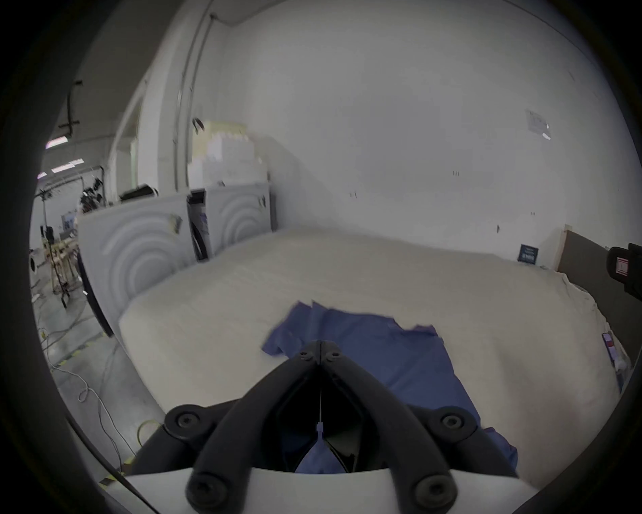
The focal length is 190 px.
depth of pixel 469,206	89.7cm.
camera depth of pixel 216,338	36.5cm.
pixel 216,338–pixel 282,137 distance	140.6cm.
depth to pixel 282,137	125.5cm.
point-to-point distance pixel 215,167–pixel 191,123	100.2cm.
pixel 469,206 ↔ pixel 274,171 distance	139.3cm.
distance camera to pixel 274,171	137.9cm.
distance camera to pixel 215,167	87.3cm.
